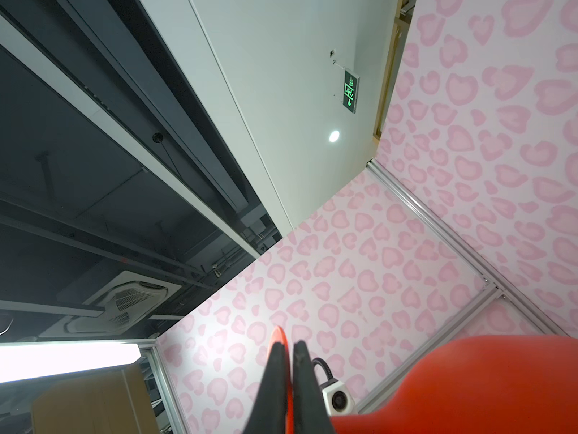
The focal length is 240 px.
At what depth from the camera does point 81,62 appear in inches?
65.70

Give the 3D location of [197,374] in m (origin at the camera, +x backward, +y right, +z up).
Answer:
(-0.812, -0.311, -0.498)

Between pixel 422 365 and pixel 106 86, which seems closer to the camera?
pixel 422 365

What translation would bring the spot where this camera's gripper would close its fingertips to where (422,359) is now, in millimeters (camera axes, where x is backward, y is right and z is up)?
(-13, 61, -8)

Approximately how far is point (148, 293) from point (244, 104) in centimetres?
223.6

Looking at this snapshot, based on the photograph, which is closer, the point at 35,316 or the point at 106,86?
the point at 106,86

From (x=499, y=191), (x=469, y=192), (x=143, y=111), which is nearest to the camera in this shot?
(x=499, y=191)

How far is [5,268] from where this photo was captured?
200.5cm

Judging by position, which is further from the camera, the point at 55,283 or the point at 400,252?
the point at 55,283

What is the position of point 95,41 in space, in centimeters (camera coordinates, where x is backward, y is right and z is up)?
(-143.8, -115.5, 98.1)

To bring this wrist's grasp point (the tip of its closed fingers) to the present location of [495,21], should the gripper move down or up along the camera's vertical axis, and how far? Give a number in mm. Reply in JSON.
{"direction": "up", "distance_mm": 368}

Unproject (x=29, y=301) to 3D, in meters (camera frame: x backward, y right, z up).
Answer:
(-1.898, -2.069, -0.628)

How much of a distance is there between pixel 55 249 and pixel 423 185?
2.919 m

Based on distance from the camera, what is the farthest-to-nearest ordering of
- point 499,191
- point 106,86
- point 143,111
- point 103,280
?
point 103,280 → point 143,111 → point 106,86 → point 499,191

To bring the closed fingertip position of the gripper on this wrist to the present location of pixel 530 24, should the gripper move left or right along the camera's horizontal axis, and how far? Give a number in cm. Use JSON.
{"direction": "right", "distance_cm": 38.6}

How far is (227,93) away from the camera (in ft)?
5.437

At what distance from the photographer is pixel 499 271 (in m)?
0.738

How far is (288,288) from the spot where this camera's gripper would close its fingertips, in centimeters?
80.2

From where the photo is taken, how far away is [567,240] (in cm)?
52.3

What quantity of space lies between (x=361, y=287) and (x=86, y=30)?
1.953 meters

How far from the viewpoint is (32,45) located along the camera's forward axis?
96.6 centimetres

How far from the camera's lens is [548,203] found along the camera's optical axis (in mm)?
516

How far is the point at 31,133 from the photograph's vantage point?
180.1 centimetres

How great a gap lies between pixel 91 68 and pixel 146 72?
1.363 feet

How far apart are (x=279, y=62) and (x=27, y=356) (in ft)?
6.068

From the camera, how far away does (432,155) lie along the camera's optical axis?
0.710 meters

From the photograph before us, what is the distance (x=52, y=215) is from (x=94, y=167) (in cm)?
59.9
